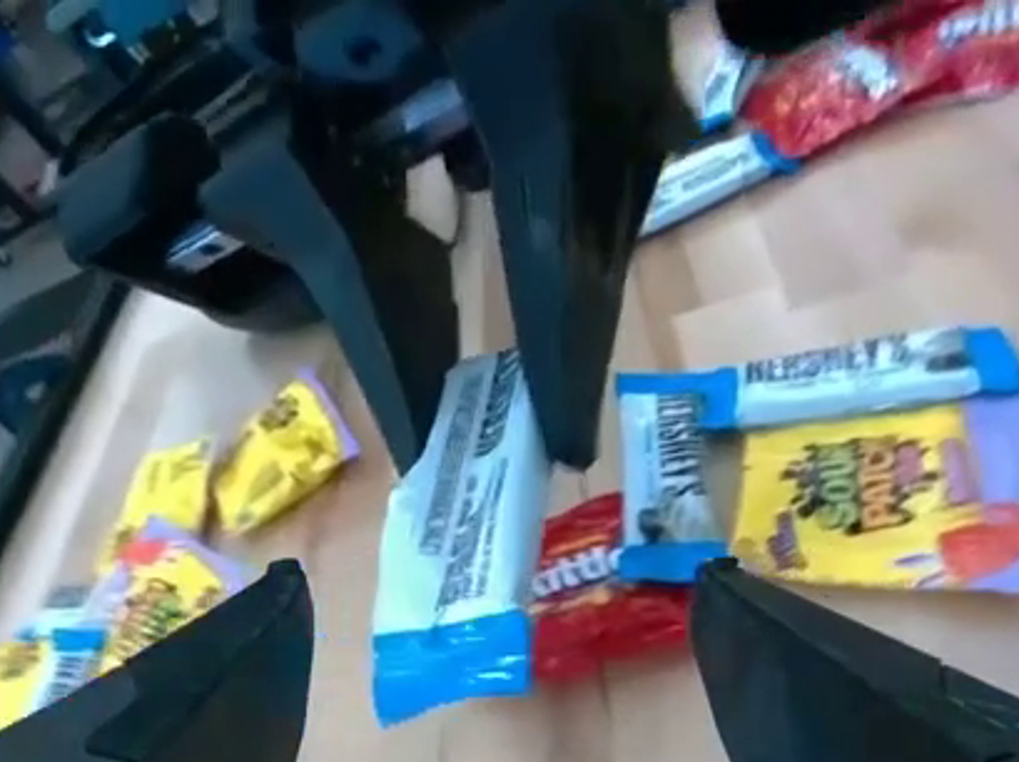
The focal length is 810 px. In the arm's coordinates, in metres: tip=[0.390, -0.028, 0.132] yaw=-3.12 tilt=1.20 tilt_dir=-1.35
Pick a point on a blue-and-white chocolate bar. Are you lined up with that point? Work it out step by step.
Blue-and-white chocolate bar: pixel (910, 369)
Going straight down, the gripper lands at: (536, 633)
Error right in the picture ≈ 0.095 m
Error up in the picture ≈ 0.137 m
Picture right, in the arm's axes = (cos(yaw), sin(yaw)) = (cos(-3.12), sin(-3.12)) = (-1.000, -0.022)
Picture up, in the arm's axes = (-sin(yaw), cos(yaw)) = (0.022, -1.000)
Move = error right * picture right + error up * picture up = 0.095 * (-1.000, -0.022) + 0.137 * (0.022, -1.000) = (-0.092, -0.139) m
New position = tip + move = (0.390, -0.028) + (-0.092, -0.139) = (0.298, -0.167) m
Length of the move = sqrt((-0.092)^2 + (-0.139)^2) = 0.167 m
Lined up (within 0.02 m)? 0.167 >= 0.02, so no
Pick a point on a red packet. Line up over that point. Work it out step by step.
Red packet: pixel (606, 618)
Going straight down, the gripper lands at: (536, 633)
Error right in the picture ≈ -0.016 m, after correcting for the viewing angle (in raw pixels, the point is right of the landing spot)
Error up in the picture ≈ 0.079 m
Picture right, in the arm's axes = (cos(yaw), sin(yaw)) = (cos(-3.12), sin(-3.12)) = (-1.000, -0.022)
Picture up, in the arm's axes = (-sin(yaw), cos(yaw)) = (0.022, -1.000)
Move = error right * picture right + error up * picture up = -0.016 * (-1.000, -0.022) + 0.079 * (0.022, -1.000) = (0.018, -0.079) m
New position = tip + move = (0.390, -0.028) + (0.018, -0.079) = (0.408, -0.107) m
Length of the move = sqrt(0.018^2 + (-0.079)^2) = 0.081 m
Lined up to begin with (within 0.02 m)? 0.081 >= 0.02, so no
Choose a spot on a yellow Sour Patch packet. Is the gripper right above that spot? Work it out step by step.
Yellow Sour Patch packet: pixel (295, 444)
Going straight down, the gripper lands at: (536, 633)
Error right in the picture ≈ -0.145 m
Error up in the picture ≈ 0.214 m
Picture right, in the arm's axes = (cos(yaw), sin(yaw)) = (cos(-3.12), sin(-3.12)) = (-1.000, -0.022)
Picture up, in the arm's axes = (-sin(yaw), cos(yaw)) = (0.022, -1.000)
Move = error right * picture right + error up * picture up = -0.145 * (-1.000, -0.022) + 0.214 * (0.022, -1.000) = (0.150, -0.211) m
New position = tip + move = (0.390, -0.028) + (0.150, -0.211) = (0.540, -0.239) m
Length of the move = sqrt(0.150^2 + (-0.211)^2) = 0.259 m
Lined up (within 0.02 m)? 0.259 >= 0.02, so no
